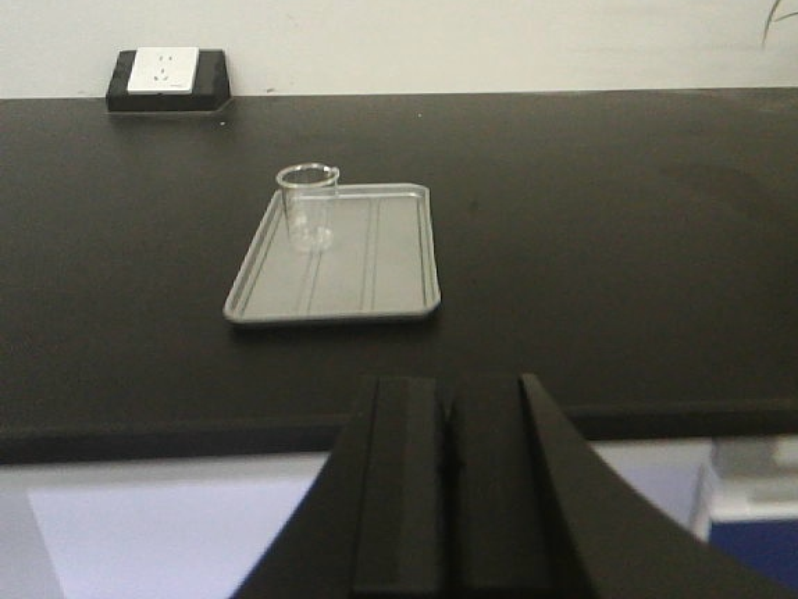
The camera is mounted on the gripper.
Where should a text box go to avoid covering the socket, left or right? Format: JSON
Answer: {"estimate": "right"}
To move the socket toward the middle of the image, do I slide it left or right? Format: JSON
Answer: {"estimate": "right"}
